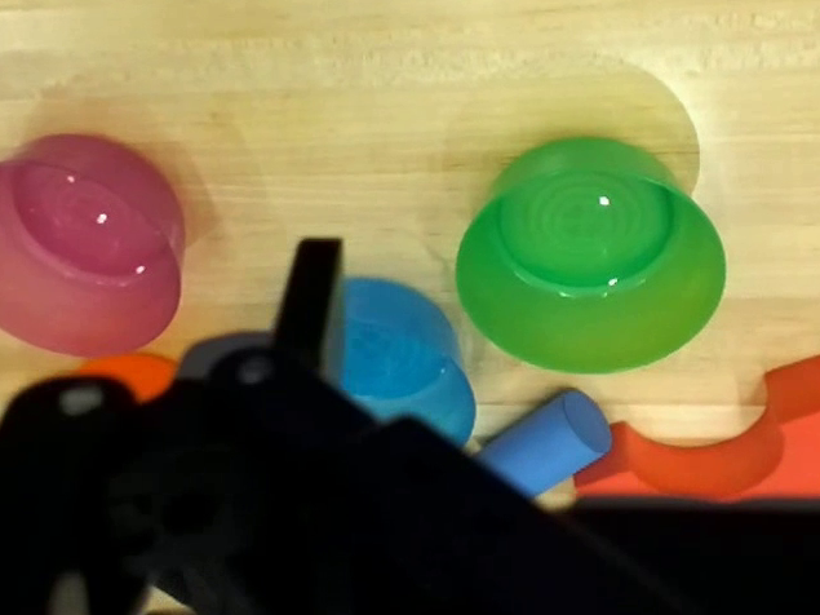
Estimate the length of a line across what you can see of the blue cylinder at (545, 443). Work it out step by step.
Real span ≈ 4.1 cm
Edges: (525, 413), (570, 478)
Apparent span = √((570 − 525)² + (478 − 413)²) = 79 px
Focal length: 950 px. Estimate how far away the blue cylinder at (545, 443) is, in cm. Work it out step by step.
Distance from the camera = focal length × real span / apparent span = 950 × 4.1 / 79 = 49.3 cm
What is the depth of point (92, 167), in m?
0.440
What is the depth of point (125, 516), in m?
0.104
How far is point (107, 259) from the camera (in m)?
0.500
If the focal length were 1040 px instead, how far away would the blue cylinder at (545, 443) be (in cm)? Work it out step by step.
Distance from the camera = focal length × real span / apparent span = 1040 × 4.1 / 79 = 54.0 cm
